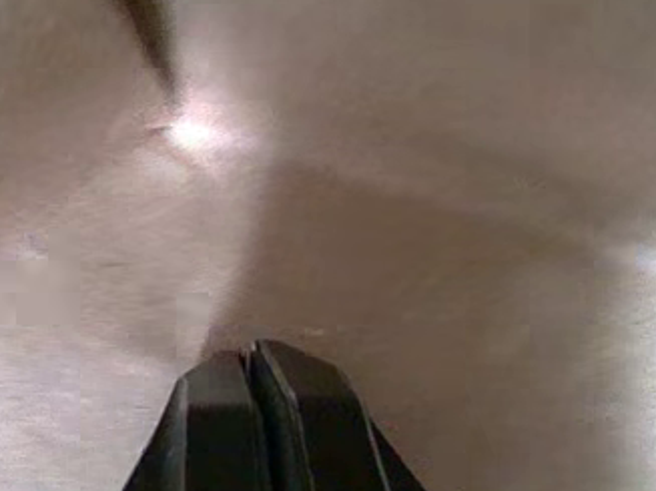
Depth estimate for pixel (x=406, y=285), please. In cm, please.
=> Depth: 9.7 cm.
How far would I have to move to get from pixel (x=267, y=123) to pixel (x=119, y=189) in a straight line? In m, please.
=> Estimated: 0.021 m.
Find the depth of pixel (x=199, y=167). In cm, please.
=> 10.1 cm.
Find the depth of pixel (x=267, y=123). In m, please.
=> Looks like 0.098 m.
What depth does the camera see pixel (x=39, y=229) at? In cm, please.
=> 9.8 cm or so.
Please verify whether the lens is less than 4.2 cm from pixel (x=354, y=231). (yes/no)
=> No.
